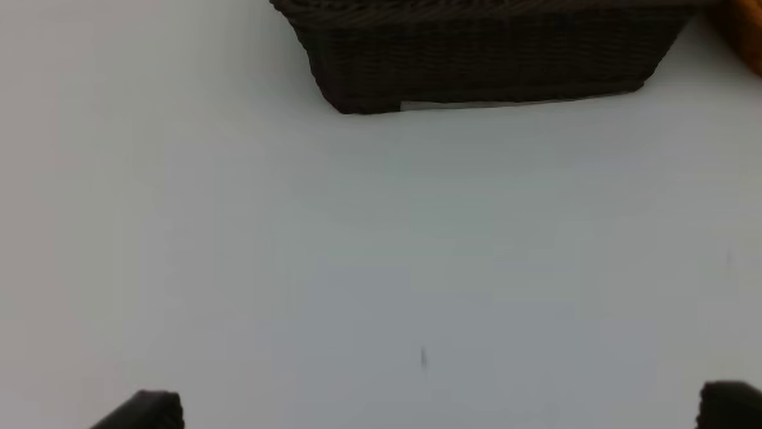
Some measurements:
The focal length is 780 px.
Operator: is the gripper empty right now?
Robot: Yes, nothing is visible between the two dark tips.
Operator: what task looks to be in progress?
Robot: Unclear, possibly approaching a basket
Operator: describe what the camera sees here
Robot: A dark woven basket sits at the top of a mostly bare white surface, with part of an orange-brown object at the top right and dark gripper tips at the bottom corners.
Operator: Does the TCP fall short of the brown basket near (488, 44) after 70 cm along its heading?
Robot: Nope.
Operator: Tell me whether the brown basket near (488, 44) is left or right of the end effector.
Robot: Right.
